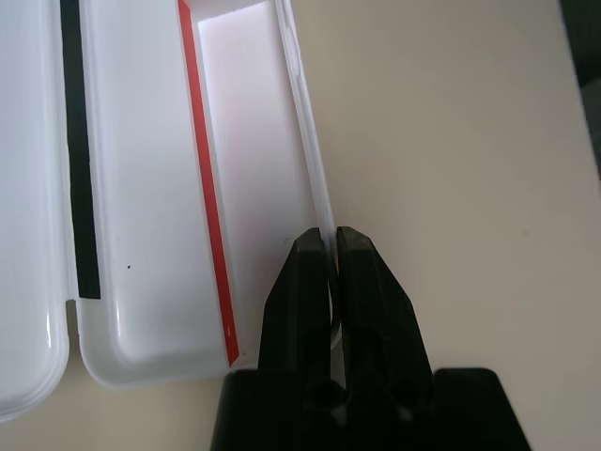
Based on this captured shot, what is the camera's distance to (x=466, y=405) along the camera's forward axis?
0.195ft

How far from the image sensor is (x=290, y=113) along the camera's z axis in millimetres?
139

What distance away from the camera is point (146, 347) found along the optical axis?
130 mm

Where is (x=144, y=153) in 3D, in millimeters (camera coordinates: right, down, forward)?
(-60, -28, 140)

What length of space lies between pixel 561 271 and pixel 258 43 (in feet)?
0.458

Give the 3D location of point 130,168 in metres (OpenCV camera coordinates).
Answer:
(-0.066, -0.023, 0.140)

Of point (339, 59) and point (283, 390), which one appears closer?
point (283, 390)

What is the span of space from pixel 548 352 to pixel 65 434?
182 mm

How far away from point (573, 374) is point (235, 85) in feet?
0.518

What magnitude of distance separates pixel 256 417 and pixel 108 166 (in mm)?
119

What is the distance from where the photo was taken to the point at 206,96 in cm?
14.4

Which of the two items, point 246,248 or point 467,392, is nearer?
point 467,392

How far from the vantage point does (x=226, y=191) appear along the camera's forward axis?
0.457 feet

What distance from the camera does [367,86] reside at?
0.475 feet

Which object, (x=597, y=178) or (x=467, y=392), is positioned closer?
(x=467, y=392)

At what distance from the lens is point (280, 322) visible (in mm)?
82

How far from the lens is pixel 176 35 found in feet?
0.474

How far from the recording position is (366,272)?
93mm

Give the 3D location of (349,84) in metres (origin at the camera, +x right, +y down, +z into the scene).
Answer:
(0.019, -0.057, 0.145)

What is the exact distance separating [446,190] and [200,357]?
0.349 feet

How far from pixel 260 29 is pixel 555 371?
16.4 cm
